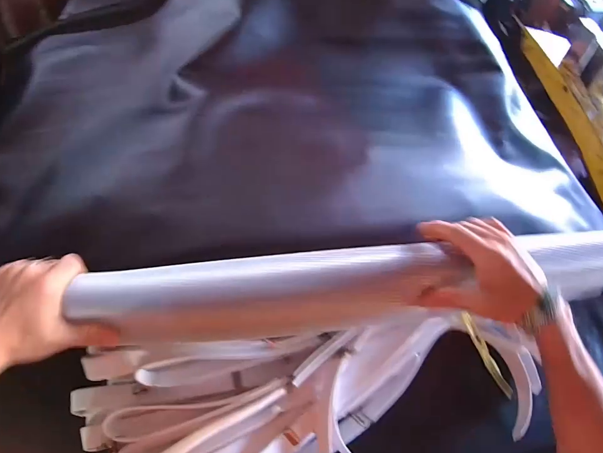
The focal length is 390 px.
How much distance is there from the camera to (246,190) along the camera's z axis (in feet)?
1.434

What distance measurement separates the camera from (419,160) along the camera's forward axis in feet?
1.675

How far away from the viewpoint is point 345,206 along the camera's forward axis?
1.412 ft

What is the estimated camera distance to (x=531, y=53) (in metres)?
1.282

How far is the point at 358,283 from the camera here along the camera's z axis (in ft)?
1.161

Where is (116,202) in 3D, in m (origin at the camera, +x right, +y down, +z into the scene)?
(-0.218, -0.029, 0.419)

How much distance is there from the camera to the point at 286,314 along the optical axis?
0.359 metres

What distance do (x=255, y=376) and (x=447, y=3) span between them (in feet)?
3.120

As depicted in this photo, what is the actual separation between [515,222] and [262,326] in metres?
0.343

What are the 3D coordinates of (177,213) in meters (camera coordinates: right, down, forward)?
(-0.136, -0.014, 0.406)

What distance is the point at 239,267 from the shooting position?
1.135ft

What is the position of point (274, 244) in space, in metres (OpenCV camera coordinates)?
(-0.026, 0.018, 0.374)

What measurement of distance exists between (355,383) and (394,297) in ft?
0.373

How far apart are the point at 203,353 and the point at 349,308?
153 millimetres

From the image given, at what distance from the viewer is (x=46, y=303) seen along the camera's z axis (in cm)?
28.4

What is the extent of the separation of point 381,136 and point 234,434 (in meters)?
0.434

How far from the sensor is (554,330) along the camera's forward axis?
299mm
